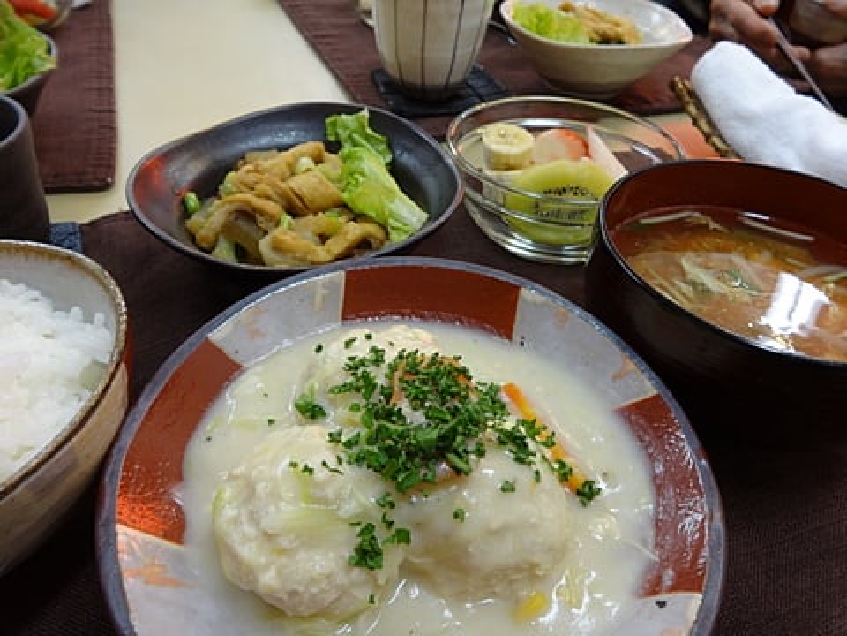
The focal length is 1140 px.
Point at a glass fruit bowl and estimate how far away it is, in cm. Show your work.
Location: (547, 168)
Endpoints: (464, 186), (678, 143)
Size in pixels = sqrt((678 - 464)**2 + (186 - 143)**2) = 218 px
Real size ~ 11.2 cm
Depth = focal length * real size / size in pixels = 1140 * 11.2 / 218 = 58.6 cm
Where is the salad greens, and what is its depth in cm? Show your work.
Location: (371, 175)
Endpoints: (337, 115), (406, 237)
Size in pixels = sqrt((406 - 337)**2 + (237 - 115)**2) = 140 px
Real size ~ 6.8 cm
Depth = focal length * real size / size in pixels = 1140 * 6.8 / 140 = 55.4 cm
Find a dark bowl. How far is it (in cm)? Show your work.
Location: (279, 131)
Endpoints: (127, 184), (449, 159)
Size in pixels = sqrt((449 - 127)**2 + (184 - 159)**2) = 323 px
Real size ~ 16.1 cm
Depth = focal length * real size / size in pixels = 1140 * 16.1 / 323 = 56.8 cm
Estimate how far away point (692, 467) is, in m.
0.411
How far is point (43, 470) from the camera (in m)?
0.374
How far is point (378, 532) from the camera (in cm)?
38.7
